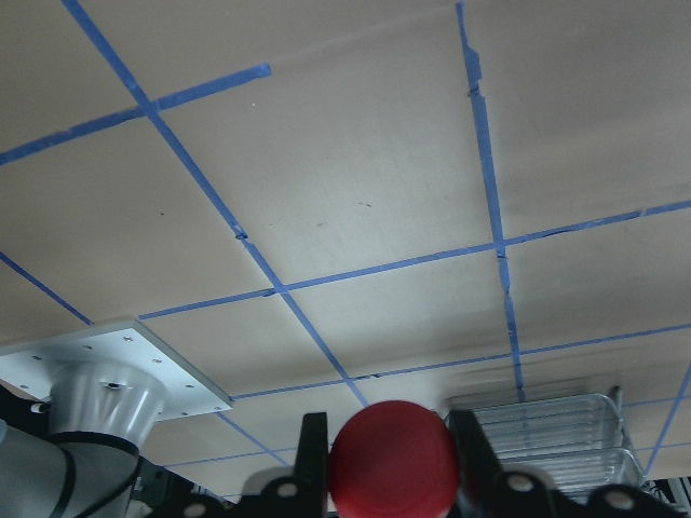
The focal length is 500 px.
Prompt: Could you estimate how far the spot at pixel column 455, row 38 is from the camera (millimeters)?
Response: 341 mm.

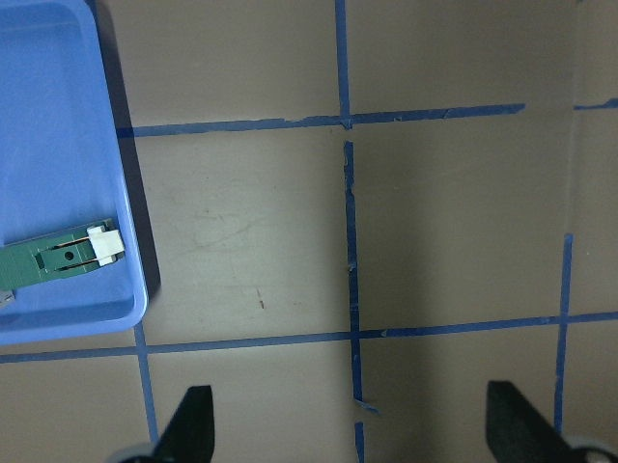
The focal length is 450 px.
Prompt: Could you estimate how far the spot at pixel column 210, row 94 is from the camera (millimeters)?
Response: 448 mm.

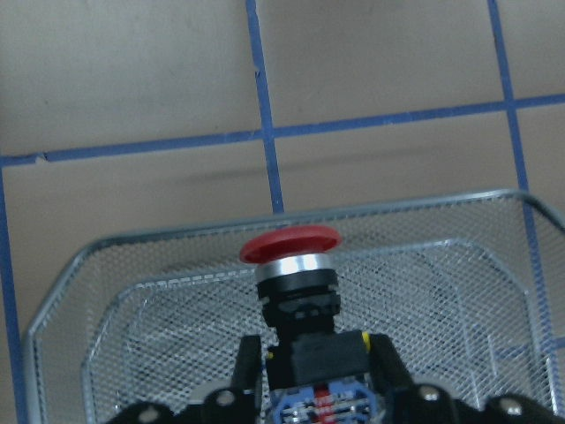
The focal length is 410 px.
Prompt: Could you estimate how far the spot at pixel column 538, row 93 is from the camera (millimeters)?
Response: 416 mm.

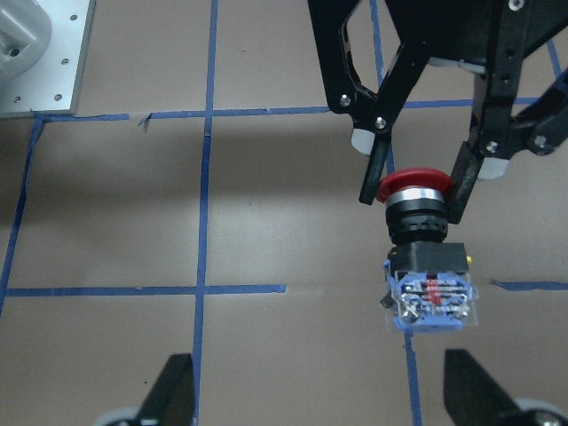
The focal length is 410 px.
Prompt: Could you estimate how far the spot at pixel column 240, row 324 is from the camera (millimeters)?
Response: 481 mm.

